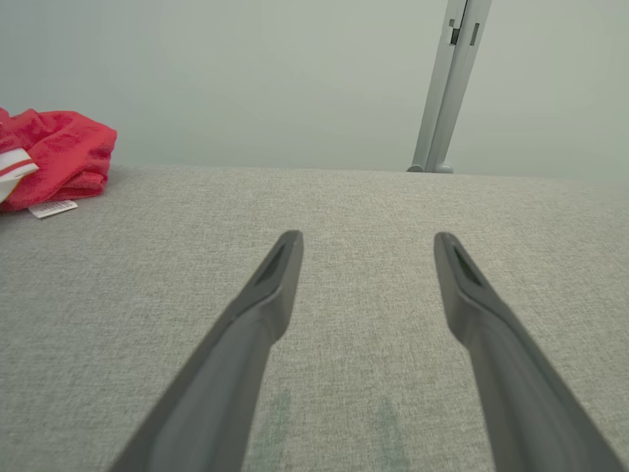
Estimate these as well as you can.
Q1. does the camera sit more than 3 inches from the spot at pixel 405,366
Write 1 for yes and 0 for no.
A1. 1

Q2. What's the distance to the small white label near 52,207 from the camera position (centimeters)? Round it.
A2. About 27 centimeters

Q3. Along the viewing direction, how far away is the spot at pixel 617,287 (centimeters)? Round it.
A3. About 21 centimeters

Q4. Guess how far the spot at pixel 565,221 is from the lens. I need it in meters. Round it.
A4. About 0.28 meters

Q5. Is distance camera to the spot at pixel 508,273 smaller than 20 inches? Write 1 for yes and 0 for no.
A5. 1

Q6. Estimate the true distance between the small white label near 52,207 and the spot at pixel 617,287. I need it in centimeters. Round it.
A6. About 42 centimeters

